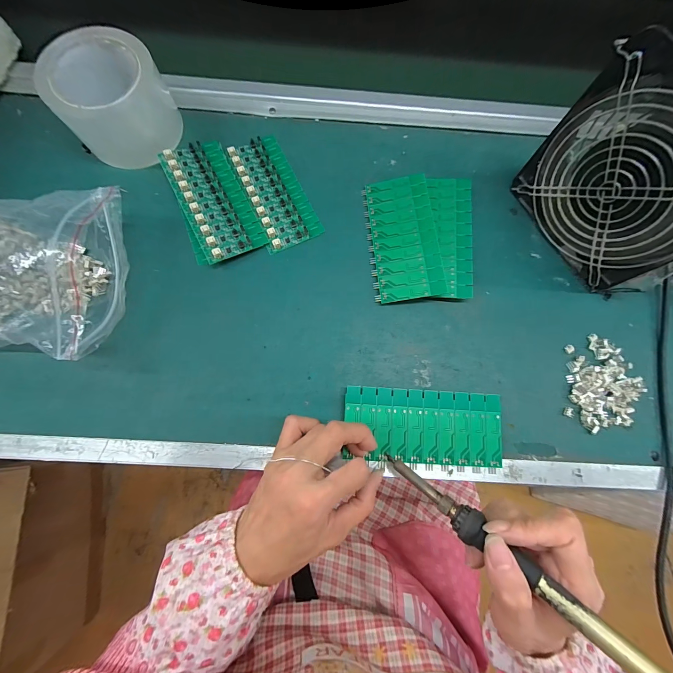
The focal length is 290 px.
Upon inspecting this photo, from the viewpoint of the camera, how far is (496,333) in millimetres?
292

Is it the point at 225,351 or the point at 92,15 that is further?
the point at 92,15

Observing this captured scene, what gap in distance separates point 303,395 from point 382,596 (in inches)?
9.09

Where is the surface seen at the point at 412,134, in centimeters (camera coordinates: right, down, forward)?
(9.1, -24.0, 34.7)

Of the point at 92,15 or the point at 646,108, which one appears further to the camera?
the point at 92,15

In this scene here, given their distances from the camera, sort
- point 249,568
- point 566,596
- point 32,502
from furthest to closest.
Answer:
point 32,502 → point 249,568 → point 566,596

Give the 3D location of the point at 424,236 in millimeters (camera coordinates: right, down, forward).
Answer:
(89, -101, 294)

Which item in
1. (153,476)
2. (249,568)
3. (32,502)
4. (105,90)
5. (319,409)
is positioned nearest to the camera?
(249,568)

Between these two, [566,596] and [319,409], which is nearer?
[566,596]

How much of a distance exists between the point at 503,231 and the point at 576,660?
1.175ft

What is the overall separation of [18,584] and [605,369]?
1.106 metres

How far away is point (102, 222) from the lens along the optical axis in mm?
271

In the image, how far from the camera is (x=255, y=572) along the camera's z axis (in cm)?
19.9

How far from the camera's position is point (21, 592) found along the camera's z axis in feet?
2.050

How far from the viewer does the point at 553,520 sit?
0.178 meters

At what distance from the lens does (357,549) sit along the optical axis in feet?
1.080

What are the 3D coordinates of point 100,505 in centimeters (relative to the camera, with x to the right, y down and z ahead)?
(-71.6, 51.5, 88.6)

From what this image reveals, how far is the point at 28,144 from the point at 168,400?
0.347 meters

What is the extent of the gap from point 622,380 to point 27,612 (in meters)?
1.156

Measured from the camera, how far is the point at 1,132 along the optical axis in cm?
33.4

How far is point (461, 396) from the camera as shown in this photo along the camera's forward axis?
0.264 meters

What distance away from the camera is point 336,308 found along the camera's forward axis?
11.63 inches

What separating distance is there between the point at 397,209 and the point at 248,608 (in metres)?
0.359
